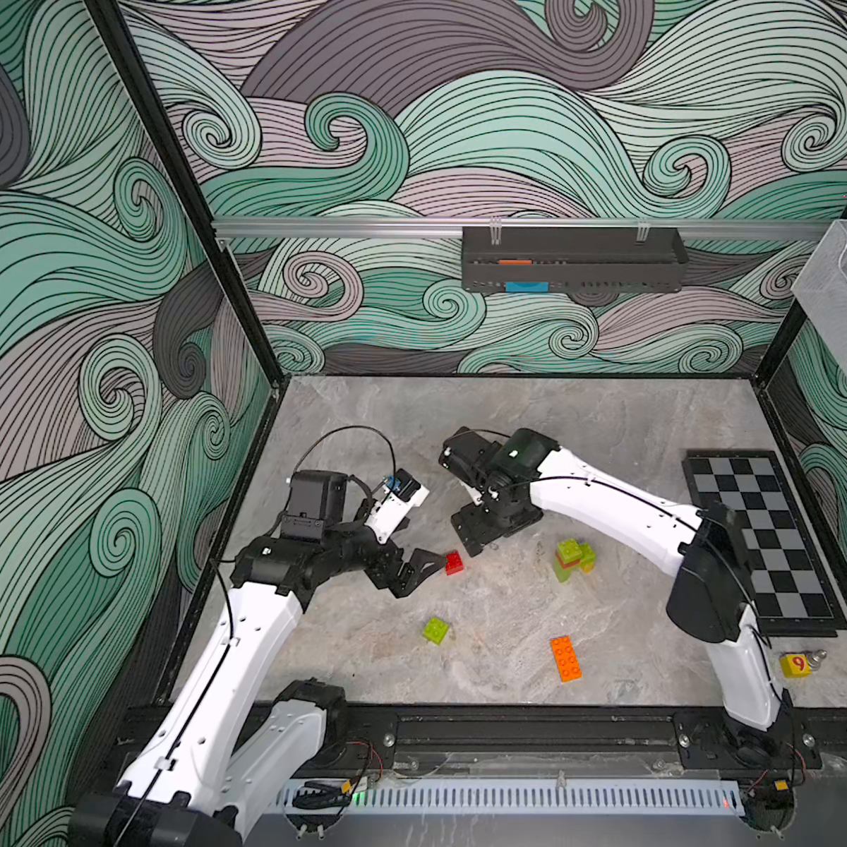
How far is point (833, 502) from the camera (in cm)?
102.8
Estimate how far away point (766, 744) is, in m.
0.636
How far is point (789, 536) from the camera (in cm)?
92.6
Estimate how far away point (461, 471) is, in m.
0.679
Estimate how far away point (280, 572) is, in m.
0.519
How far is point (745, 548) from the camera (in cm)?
53.1
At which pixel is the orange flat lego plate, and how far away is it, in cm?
(563, 650), 82.9 cm
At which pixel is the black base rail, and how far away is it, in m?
(369, 733), 0.755 m
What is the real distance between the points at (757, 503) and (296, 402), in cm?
99.9
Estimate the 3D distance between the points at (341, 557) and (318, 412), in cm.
61.2
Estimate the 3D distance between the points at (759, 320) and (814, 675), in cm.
72.8
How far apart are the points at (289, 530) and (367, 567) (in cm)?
12.0
